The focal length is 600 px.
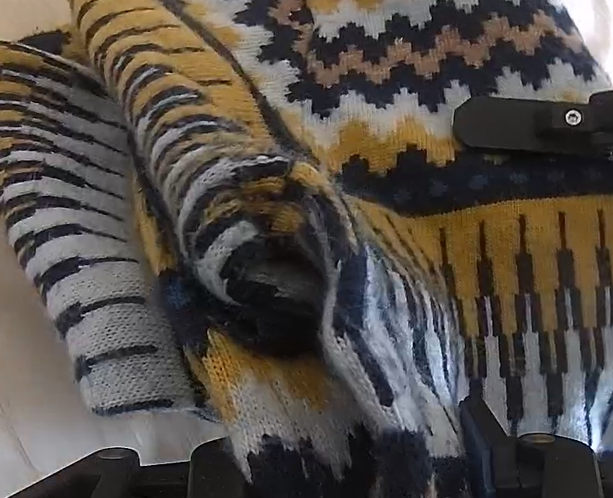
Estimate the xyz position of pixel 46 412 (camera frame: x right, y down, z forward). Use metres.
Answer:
(-0.074, 0.044, 0.153)

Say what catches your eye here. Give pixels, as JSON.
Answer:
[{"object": "knit sweater", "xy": [405, 155]}]

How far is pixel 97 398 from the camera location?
0.448 feet

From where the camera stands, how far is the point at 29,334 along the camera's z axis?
15.7 cm

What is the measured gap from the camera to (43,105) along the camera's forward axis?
6.11 inches

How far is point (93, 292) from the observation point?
143 mm

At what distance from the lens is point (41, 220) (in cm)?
14.7

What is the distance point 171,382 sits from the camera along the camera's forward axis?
140 millimetres

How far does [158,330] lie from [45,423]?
0.049 m

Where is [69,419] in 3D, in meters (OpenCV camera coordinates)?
(-0.068, 0.047, 0.156)

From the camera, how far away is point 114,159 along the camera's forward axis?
15.5cm

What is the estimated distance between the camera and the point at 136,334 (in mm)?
141
